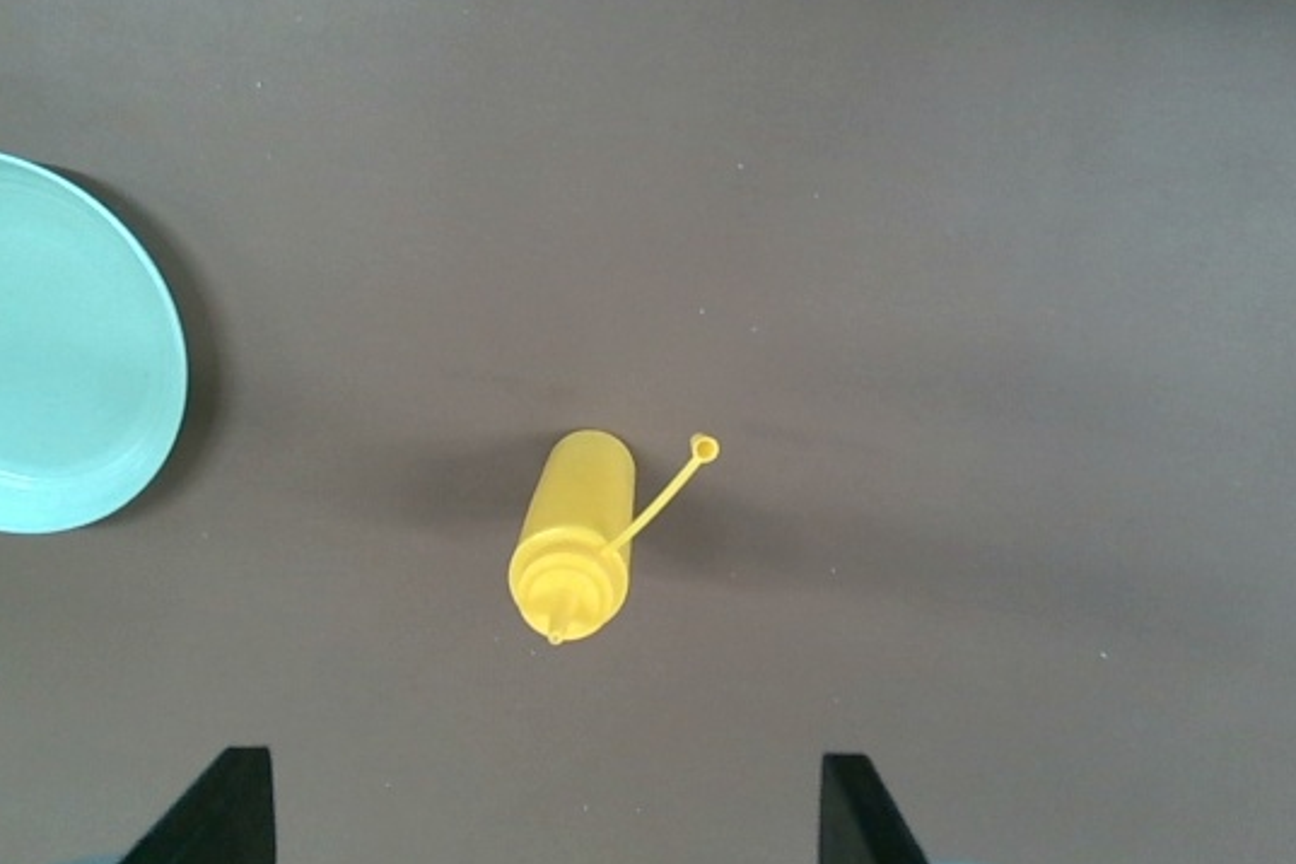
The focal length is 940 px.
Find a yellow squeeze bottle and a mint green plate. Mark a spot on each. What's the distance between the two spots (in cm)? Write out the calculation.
Yellow squeeze bottle: pixel (570, 573), depth ≈ 35.6 cm
Mint green plate: pixel (13, 355), depth ≈ 48.9 cm
Difference in the image plane ≈ 31.6 cm
Depth difference = 48.9 - 35.6 = 13.3 cm
Total distance = sqrt(difference in the image plane^2 + depth difference^2) = sqrt(31.6^2 + 13.3^2) = 34.3 cm
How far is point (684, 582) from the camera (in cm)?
52.0
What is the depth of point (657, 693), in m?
0.54
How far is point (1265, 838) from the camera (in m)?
0.56
